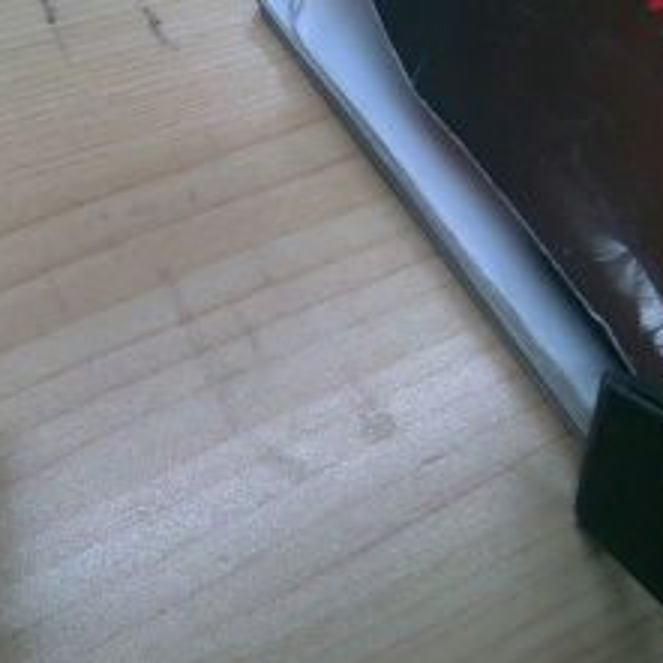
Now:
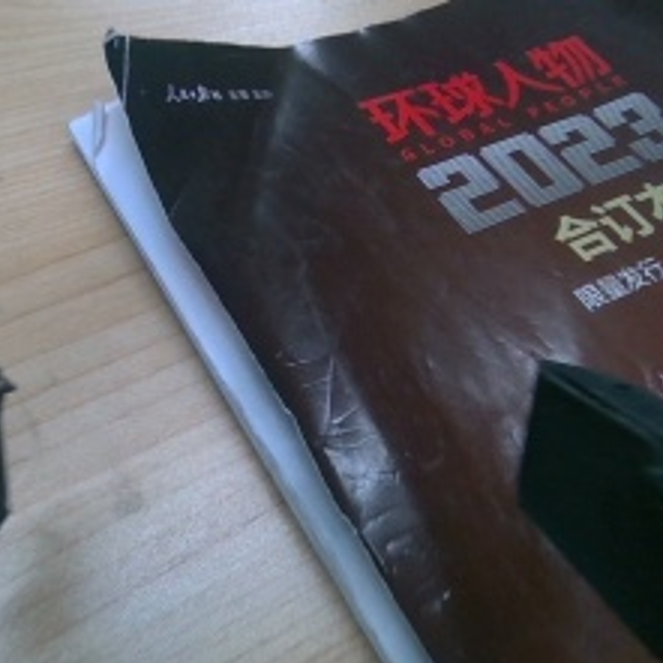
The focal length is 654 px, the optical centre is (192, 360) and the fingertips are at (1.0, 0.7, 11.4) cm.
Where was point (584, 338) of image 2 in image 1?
out of view
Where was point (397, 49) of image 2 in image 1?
out of view
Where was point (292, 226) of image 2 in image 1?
[554, 103]
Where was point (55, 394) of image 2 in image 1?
[272, 295]
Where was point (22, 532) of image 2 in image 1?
[251, 457]
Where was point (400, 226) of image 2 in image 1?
out of view
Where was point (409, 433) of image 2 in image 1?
out of view
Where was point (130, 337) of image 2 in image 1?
[355, 232]
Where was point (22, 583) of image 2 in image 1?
[257, 519]
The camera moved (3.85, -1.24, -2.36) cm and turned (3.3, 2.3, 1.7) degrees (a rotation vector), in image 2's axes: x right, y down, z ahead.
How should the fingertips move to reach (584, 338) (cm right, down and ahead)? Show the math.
In image 1: out of view, so can't triangulate
Depth by eye ≈ 13.9 cm
Right of the camera = (x − centre x) × depth / focal length = (584 − 192) × 13.9 / 654 = 8.3 cm
Down from the camera = (y − centre y) × depth / focal length = (338 − 360) × 13.9 / 654 = -0.5 cm
Offset = (right, down, depth) − fingertips = (8.3, -0.5, 13.9) − (1.0, 0.7, 11.4) = (7.3, -1.2, 2.5) cm
Between the fingers? no
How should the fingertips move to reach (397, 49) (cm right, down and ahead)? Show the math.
In image 1: out of view, so can't triangulate
Depth by eye ≈ 18.7 cm
Right of the camera = (x − centre x) × depth / focal length = (397 − 192) × 18.7 / 654 = 5.9 cm
Down from the camera = (y − centre y) × depth / focal length = (49 − 360) × 18.7 / 654 = -8.9 cm
Offset = (right, down, depth) − fingertips = (5.9, -8.9, 18.7) − (1.0, 0.7, 11.4) = (4.9, -9.6, 7.3) cm
Between the fingers? no
